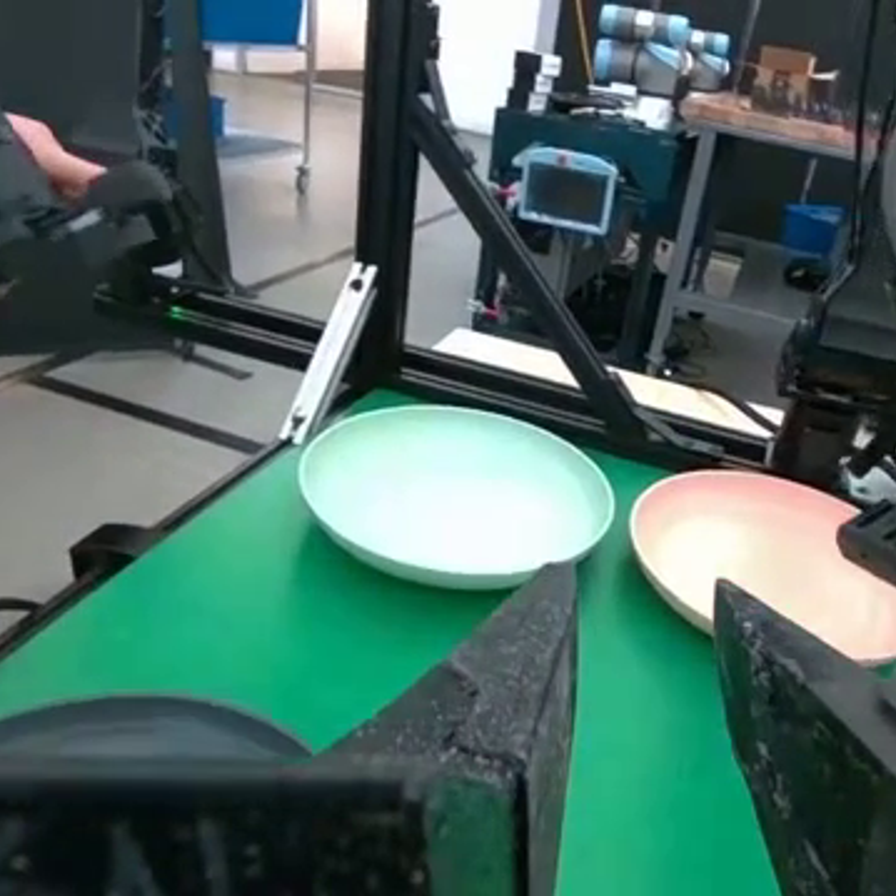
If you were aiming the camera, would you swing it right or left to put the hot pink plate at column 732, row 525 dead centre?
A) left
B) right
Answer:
B
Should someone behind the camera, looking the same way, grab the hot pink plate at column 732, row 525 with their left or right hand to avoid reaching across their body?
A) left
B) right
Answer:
B
